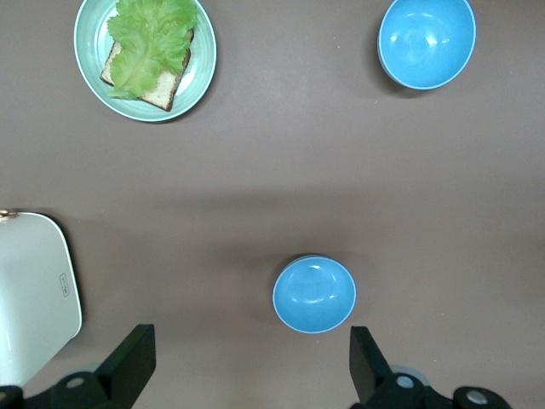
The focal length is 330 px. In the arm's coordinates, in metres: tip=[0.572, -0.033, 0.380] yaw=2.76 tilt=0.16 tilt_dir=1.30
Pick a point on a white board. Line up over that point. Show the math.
White board: pixel (35, 289)
Going straight down, the gripper lands at: (264, 187)
Gap right in the image ≈ -0.321 m
Gap up in the image ≈ -0.116 m
Image right, in the arm's axes = (cos(yaw), sin(yaw)) = (cos(2.76), sin(2.76)) = (-0.928, 0.372)
Image up, in the arm's axes = (-sin(yaw), cos(yaw)) = (-0.372, -0.928)
Move = gap right × image right + gap up × image up = -0.321 × (-0.928, 0.372) + (-0.116) × (-0.372, -0.928) = (0.341, -0.012) m
New position = tip + move = (0.572, -0.033) + (0.341, -0.012) = (0.913, -0.045) m
Length of the move = √(0.341² + (-0.012)²) = 0.341 m
Lined up before the move (within 0.02 m)? 0.341 ≥ 0.02, so no
